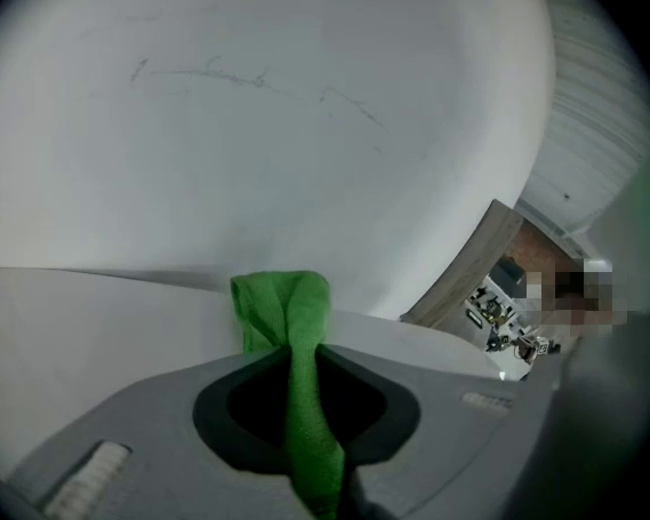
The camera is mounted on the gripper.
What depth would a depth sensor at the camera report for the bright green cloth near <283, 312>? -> approximately 11.5 centimeters
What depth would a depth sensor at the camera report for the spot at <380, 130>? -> approximately 14.9 centimeters
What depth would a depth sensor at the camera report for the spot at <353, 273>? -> approximately 28.4 centimeters
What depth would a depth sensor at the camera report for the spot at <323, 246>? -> approximately 21.0 centimeters
